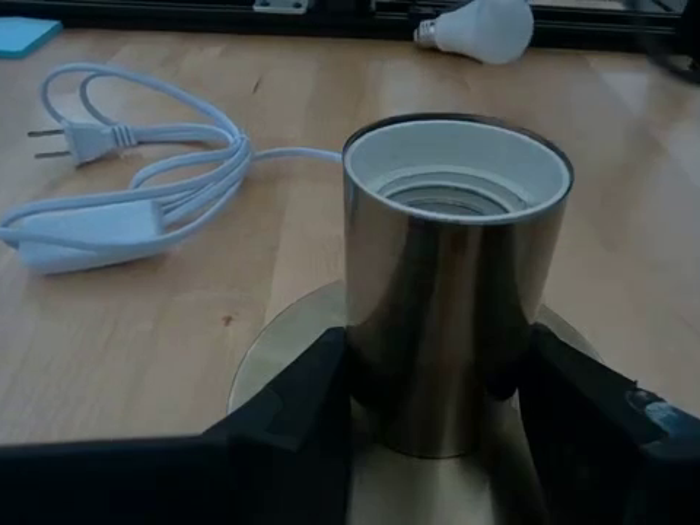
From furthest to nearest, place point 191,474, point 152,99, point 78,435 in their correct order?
point 152,99 > point 78,435 > point 191,474

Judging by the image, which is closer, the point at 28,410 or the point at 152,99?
the point at 28,410

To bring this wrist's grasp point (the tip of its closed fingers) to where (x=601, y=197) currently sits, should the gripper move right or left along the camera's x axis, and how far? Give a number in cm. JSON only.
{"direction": "right", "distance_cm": 13.4}

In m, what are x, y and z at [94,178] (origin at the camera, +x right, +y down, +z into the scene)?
(-0.147, -0.049, 0.287)

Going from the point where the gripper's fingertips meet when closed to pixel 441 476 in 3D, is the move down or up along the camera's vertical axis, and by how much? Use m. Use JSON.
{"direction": "down", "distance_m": 0.023}

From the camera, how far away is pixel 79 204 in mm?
233

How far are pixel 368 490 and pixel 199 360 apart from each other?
4.73 inches

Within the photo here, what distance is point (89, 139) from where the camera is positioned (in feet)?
0.982

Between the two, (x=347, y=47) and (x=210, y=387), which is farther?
(x=347, y=47)

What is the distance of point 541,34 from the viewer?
0.448m

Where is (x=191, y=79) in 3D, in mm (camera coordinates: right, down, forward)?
(-125, -145, 387)

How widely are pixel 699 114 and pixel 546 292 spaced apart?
27.1 cm

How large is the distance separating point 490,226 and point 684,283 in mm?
216

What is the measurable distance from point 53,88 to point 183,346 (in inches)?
11.17

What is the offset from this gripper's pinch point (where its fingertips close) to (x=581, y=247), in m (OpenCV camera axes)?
(0.104, -0.028, 0.136)

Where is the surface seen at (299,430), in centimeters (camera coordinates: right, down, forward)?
(-0.6, 2.2, 6.2)

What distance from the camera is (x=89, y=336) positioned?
20.4cm

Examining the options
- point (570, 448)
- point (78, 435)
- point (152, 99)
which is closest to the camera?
point (570, 448)

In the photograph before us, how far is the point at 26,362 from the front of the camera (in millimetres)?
194

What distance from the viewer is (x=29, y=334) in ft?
0.671

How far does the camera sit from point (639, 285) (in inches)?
8.80

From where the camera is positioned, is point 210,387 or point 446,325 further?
point 210,387

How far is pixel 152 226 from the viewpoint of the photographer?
0.769 feet

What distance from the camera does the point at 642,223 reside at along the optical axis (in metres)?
0.258

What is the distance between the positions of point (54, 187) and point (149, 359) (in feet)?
0.479

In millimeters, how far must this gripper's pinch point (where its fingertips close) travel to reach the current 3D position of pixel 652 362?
139
